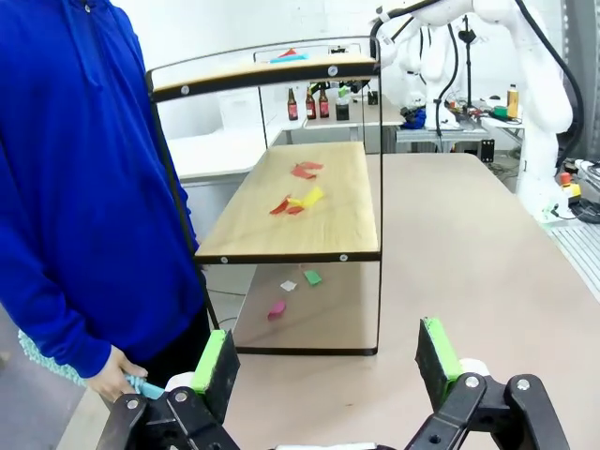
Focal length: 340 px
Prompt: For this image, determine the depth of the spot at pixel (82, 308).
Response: Approximately 46.3 centimeters.

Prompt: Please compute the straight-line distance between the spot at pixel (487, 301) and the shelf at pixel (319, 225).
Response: It comes to 29.7 centimeters.

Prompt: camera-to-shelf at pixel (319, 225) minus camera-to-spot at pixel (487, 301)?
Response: Approximately -7.5 centimeters.

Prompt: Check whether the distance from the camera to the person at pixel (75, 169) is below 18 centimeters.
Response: No.

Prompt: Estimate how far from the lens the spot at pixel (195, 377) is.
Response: The depth is 11.3 centimeters.

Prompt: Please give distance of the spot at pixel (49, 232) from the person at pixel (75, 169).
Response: About 10.0 centimeters.

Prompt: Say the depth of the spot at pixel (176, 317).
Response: 63.0 centimeters or so.

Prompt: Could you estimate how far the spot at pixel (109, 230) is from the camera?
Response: Depth: 47.7 centimeters.

